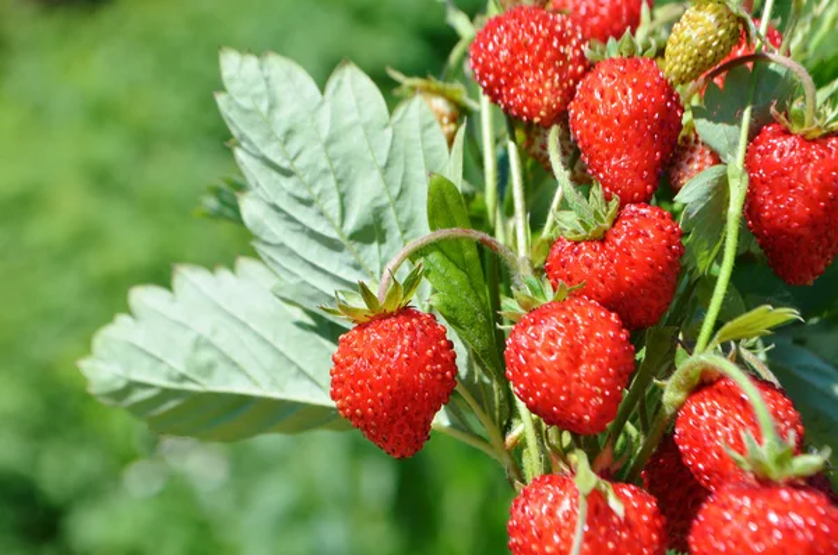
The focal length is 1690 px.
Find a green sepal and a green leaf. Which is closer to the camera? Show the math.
Green sepal: pixel (372, 302), depth ≈ 19.7 cm
Green leaf: pixel (217, 358), depth ≈ 23.4 cm
Depths: 19.7 < 23.4
Closer to the camera: green sepal
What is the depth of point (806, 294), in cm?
22.3
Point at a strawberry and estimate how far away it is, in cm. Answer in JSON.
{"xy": [391, 366], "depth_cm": 19.3}
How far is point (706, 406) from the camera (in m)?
0.182
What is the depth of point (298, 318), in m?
0.228
